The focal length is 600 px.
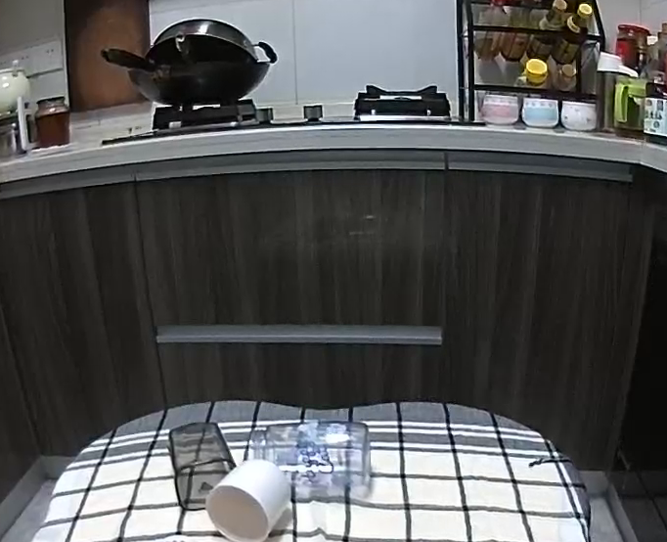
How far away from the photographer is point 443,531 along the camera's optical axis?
1.757 feet

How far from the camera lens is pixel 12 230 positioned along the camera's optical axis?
1196 millimetres

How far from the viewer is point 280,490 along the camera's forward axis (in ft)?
1.78

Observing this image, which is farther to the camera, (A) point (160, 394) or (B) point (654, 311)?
(A) point (160, 394)

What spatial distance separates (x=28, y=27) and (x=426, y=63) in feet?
3.90

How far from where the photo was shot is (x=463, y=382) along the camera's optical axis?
120.1 centimetres

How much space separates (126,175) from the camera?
1144 mm

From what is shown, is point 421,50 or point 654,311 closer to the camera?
point 654,311

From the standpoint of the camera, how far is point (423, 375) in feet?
3.95

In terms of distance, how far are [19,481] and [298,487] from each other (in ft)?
3.32

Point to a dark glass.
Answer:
[198, 465]

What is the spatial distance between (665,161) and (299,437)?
77.7cm

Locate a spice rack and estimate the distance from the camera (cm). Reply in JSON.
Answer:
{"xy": [533, 49], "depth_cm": 138.1}

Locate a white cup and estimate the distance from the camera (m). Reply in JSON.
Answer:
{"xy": [251, 499], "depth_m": 0.511}

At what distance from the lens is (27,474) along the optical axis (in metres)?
1.29

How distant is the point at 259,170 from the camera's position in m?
1.12

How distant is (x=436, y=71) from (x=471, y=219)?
650 millimetres

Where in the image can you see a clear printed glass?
(318, 455)

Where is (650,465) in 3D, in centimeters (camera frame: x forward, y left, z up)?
(99.0, -60.9, -34.5)

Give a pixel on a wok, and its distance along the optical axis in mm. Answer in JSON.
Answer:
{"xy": [205, 73], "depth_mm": 1271}

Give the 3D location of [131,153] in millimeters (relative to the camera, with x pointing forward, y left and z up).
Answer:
(1111, 385, 239)
